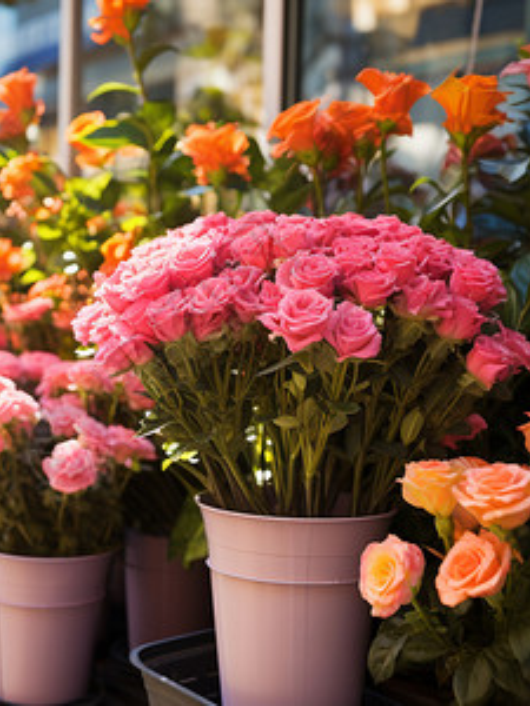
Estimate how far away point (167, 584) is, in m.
1.30
